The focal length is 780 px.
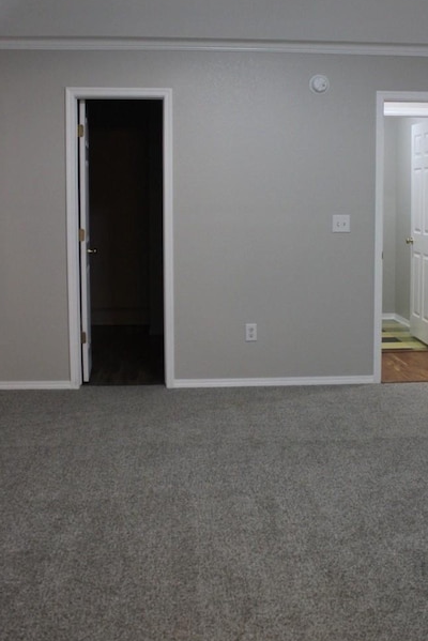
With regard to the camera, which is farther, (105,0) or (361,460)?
(105,0)

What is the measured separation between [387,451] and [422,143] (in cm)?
370

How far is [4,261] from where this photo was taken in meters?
5.49

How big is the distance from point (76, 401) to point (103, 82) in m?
2.18

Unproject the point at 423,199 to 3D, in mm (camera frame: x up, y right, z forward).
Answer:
(1106, 1915, 6948)

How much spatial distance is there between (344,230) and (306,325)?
0.74 meters

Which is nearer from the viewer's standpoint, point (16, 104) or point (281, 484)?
point (281, 484)

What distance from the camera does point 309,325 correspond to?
5584 millimetres

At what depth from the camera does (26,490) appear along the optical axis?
3.73 meters

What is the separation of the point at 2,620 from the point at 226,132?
367cm

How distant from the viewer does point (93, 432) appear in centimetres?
460

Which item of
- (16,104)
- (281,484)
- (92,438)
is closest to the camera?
(281,484)

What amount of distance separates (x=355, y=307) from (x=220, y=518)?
263 cm

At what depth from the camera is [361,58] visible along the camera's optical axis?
17.6ft

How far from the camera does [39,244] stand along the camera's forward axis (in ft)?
18.0

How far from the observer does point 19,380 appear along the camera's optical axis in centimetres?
562

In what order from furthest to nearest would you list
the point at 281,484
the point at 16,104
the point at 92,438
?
the point at 16,104
the point at 92,438
the point at 281,484

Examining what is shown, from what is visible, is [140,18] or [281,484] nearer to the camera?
[281,484]

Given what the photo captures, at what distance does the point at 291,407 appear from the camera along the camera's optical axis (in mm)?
5047

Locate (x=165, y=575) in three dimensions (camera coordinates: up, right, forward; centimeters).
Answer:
(-91, -17, 287)

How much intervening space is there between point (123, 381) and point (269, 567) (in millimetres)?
3088

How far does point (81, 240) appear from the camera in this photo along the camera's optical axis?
5.57 meters

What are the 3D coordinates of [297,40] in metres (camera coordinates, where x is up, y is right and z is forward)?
(1.93, 0.58, 5.21)
